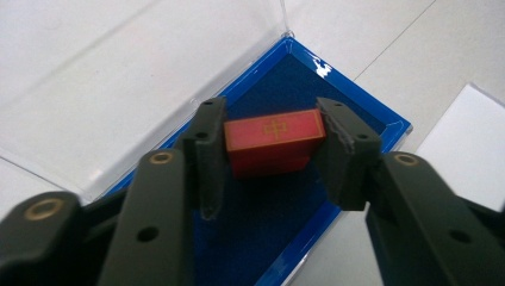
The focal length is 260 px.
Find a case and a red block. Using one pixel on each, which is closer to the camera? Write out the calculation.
Case: at (369, 113), depth ≈ 13.4 cm
Red block: at (274, 140), depth ≈ 7.7 cm
Comparison: 7.7 < 13.4
Answer: red block
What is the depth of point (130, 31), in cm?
17.2
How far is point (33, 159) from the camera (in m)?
0.14
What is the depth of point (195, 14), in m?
0.18
